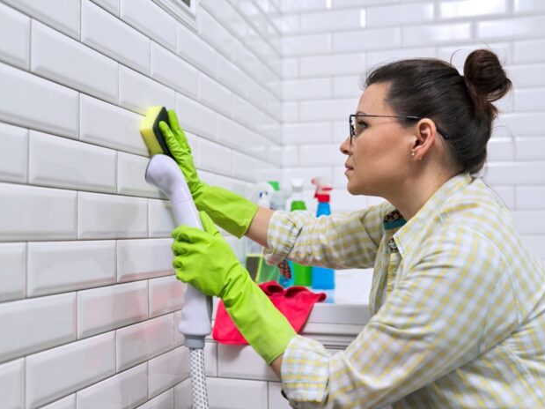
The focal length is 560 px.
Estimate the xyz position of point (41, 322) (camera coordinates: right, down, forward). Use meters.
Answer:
(-0.32, 0.16, 0.79)

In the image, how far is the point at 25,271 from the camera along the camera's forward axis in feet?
2.49

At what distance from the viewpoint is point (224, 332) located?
1.26 m

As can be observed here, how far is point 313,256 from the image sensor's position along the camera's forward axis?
1.30 meters

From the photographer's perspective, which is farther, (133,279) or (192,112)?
(192,112)

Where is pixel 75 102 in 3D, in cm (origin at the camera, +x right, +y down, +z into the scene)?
(-30, -16, 87)

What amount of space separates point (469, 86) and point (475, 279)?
15.9 inches

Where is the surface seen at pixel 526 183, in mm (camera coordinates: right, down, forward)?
(841, -68, 1852)

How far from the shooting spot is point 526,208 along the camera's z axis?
185 cm

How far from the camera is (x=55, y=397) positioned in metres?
0.82

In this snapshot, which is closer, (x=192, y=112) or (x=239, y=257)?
(x=192, y=112)

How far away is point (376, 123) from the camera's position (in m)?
1.07

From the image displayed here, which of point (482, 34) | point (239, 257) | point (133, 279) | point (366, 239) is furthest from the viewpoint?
point (482, 34)

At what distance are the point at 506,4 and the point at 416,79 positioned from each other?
1.06m

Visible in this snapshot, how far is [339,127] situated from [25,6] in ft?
4.52

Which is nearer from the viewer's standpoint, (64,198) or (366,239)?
(64,198)

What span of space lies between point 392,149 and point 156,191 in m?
0.47

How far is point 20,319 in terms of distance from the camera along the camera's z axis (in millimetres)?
747

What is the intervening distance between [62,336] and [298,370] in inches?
14.5

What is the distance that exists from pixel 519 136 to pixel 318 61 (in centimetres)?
74

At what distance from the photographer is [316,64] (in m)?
2.05

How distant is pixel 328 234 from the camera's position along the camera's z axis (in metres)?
1.30

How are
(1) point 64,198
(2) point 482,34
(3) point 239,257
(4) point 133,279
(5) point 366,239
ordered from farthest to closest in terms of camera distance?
1. (2) point 482,34
2. (3) point 239,257
3. (5) point 366,239
4. (4) point 133,279
5. (1) point 64,198
